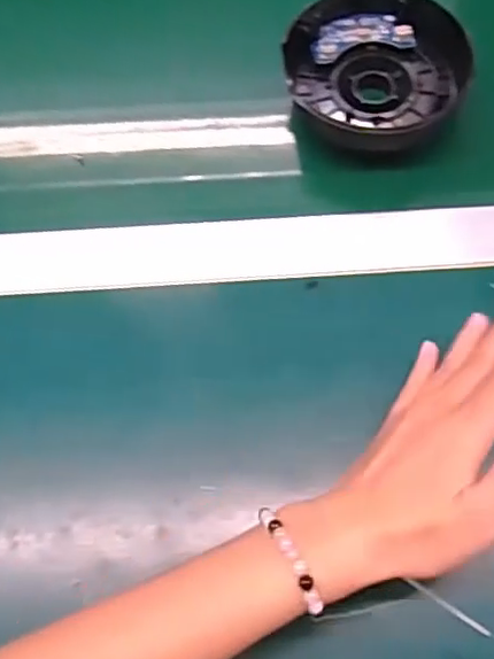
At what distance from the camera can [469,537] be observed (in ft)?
0.800

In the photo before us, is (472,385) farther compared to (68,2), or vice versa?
(68,2)

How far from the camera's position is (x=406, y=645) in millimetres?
294

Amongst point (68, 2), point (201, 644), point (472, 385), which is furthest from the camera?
point (68, 2)

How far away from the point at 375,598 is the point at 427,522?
82mm

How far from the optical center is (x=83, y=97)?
1.160 metres

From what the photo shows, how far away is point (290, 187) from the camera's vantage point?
0.462m

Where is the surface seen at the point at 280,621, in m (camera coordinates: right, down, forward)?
(0.014, 0.116, 0.253)

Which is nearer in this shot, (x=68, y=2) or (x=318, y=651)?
(x=318, y=651)

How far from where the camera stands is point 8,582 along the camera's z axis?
1.080 feet

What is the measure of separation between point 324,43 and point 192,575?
1.096ft

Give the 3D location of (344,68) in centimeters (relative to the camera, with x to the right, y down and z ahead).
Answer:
(6.5, -16.9, 42.5)

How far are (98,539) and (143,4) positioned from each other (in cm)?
98.1

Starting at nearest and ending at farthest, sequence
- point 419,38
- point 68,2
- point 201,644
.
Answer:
point 201,644 < point 419,38 < point 68,2

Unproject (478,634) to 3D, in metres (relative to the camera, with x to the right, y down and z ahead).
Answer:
(0.110, 0.145, 0.293)

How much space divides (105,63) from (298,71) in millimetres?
806

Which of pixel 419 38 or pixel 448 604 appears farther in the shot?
pixel 419 38

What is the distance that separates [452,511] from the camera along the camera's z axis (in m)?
0.246

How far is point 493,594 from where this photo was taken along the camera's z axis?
29.9 cm

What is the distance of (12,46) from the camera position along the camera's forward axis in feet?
3.572

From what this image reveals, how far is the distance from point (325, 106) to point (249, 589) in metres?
0.295

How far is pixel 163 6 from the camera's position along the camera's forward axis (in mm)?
1093

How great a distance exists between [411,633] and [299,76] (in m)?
0.337
